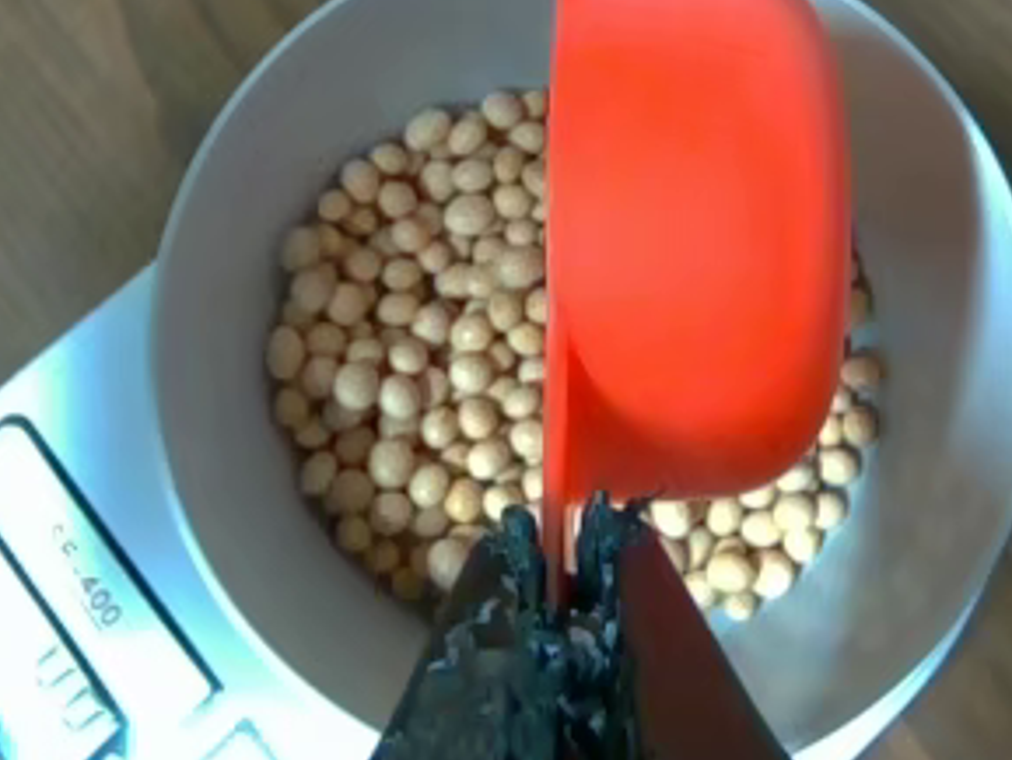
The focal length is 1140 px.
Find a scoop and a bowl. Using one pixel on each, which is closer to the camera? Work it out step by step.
Scoop: pixel (702, 218), depth ≈ 10.5 cm
Bowl: pixel (428, 36), depth ≈ 17.9 cm
Depths: 10.5 < 17.9
Closer to the camera: scoop
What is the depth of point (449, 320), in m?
0.185
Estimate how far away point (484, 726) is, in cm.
6.7
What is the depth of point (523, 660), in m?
0.075
